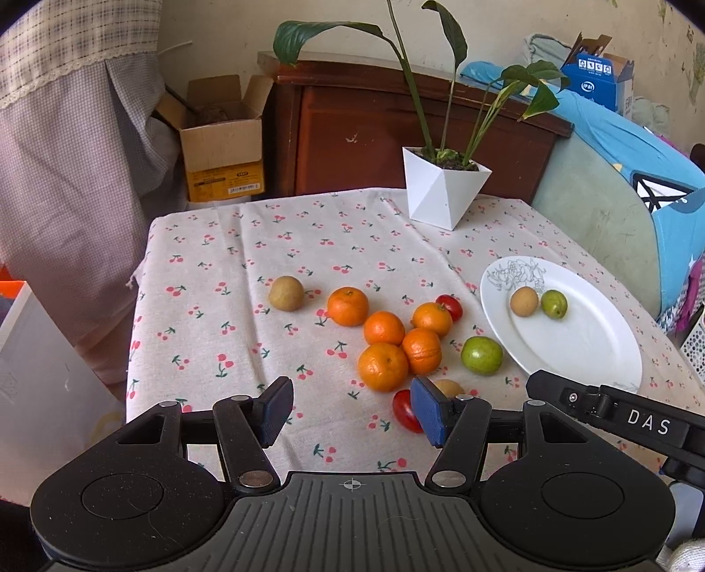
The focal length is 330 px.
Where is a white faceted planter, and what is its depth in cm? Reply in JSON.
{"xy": [443, 192], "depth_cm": 35.2}
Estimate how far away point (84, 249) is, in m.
0.338
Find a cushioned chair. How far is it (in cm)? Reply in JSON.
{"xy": [595, 211], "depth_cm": 42.8}
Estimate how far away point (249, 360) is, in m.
0.213
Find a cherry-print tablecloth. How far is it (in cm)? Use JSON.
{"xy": [242, 273], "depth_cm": 27.8}
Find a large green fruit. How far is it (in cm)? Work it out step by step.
Position in the image: (481, 355)
Edges: (475, 373), (488, 337)
Size in pixels = √((488 − 475)² + (373 − 337)²) = 38 px
Actual size ≈ 2.8 cm
Depth = focal length × actual size ÷ size in pixels = 330 × 2.8 ÷ 38 = 24.3 cm
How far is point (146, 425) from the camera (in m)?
0.075
